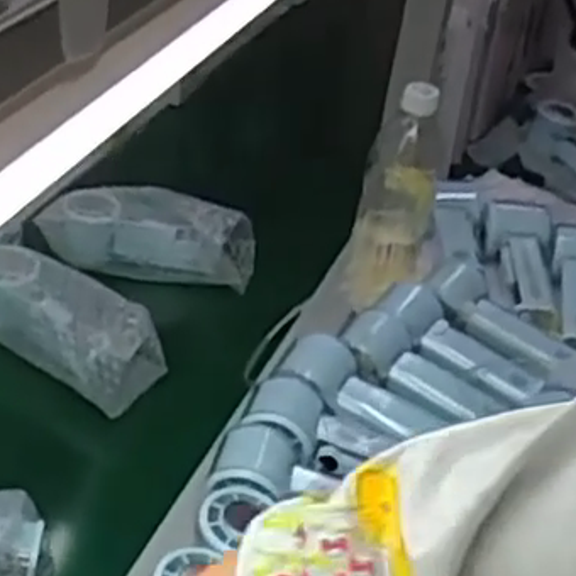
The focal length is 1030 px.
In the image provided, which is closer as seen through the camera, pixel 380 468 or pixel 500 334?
pixel 380 468

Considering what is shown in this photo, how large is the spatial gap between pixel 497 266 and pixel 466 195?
107 mm

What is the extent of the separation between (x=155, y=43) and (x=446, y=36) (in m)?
0.727

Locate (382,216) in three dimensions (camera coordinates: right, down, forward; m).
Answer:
(0.087, -0.068, 0.987)

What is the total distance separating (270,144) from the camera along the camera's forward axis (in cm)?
100.4

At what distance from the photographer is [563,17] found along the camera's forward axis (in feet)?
4.862

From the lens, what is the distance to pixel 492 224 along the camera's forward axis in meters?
1.046

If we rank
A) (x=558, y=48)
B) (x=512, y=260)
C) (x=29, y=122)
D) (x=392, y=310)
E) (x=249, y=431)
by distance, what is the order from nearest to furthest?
(x=29, y=122)
(x=249, y=431)
(x=392, y=310)
(x=512, y=260)
(x=558, y=48)

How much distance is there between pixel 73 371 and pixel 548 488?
0.570m

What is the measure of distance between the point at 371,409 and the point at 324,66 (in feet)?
1.030

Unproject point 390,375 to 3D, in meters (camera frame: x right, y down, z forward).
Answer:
(0.080, 0.069, 0.851)

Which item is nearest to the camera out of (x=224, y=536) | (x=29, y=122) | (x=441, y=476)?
(x=29, y=122)

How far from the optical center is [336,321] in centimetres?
96.4

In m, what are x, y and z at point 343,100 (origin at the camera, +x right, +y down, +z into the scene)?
(0.052, -0.181, 1.006)

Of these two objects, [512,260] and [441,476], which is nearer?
[441,476]

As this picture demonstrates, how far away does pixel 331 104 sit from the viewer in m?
1.000

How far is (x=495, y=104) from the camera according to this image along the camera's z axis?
138.4 cm

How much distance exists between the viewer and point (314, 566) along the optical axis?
35.2 centimetres

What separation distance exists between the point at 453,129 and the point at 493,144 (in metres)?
0.070

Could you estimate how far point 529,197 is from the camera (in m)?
1.114

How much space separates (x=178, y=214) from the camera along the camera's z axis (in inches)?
38.63

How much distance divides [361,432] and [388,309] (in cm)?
15.0
